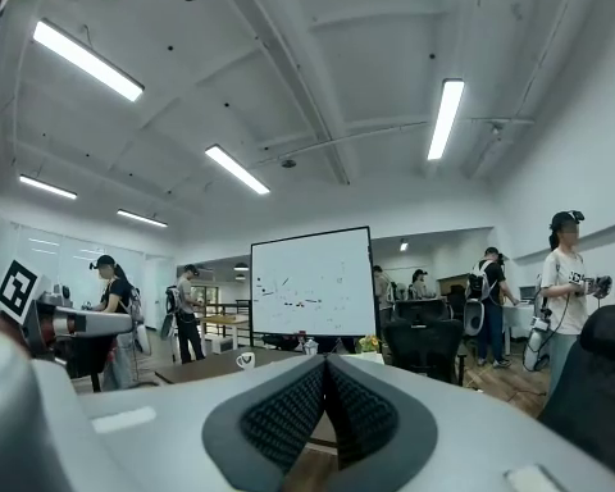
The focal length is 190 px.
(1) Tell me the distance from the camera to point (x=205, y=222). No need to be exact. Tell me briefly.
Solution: Depth: 5.3 m.
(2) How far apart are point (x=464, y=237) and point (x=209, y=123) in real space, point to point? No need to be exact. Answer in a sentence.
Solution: My estimate is 5.6 m.
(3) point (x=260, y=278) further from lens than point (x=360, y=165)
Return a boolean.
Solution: False
